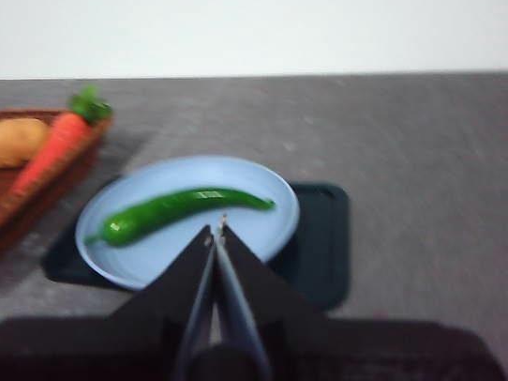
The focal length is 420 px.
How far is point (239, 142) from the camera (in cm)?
55.7
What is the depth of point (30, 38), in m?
0.841
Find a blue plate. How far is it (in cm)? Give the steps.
Pixel: (131, 266)
Edge pixels: (75, 241), (293, 193)
Apparent size = √((293 - 75)² + (241 - 193)²) = 223 px
Actual size ≈ 19.9 cm
Depth = focal length · actual size / apparent size = 420 · 19.9 / 223 = 37.5 cm
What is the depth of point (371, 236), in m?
0.375
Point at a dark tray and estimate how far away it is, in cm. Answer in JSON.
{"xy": [313, 263], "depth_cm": 35.0}
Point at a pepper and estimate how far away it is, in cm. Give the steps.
Pixel: (127, 225)
Edge pixels: (99, 230), (249, 193)
Apparent size = √((249 - 99)² + (230 - 193)²) = 154 px
Actual size ≈ 14.4 cm
Depth = focal length · actual size / apparent size = 420 · 14.4 / 154 = 39.3 cm
